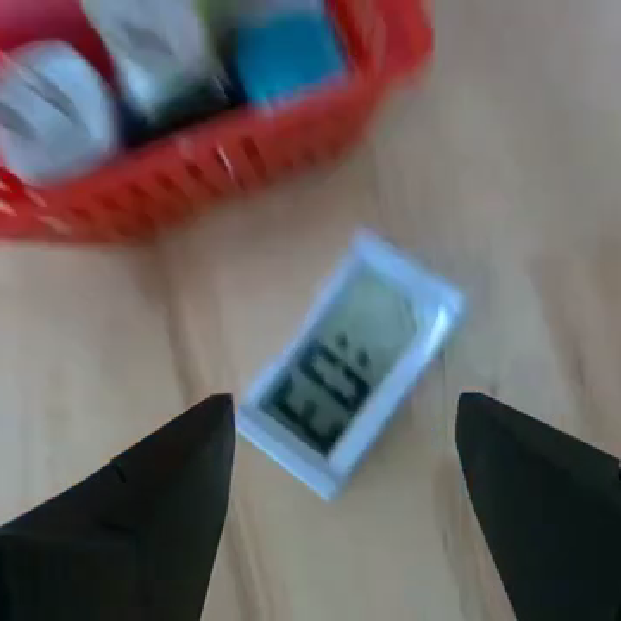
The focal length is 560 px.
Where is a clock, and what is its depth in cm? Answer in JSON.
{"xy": [349, 364], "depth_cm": 13.7}
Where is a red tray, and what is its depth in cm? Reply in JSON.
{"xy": [156, 164], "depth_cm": 10.7}
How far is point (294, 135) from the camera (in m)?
0.119
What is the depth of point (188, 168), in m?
0.116
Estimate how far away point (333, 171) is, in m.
0.161
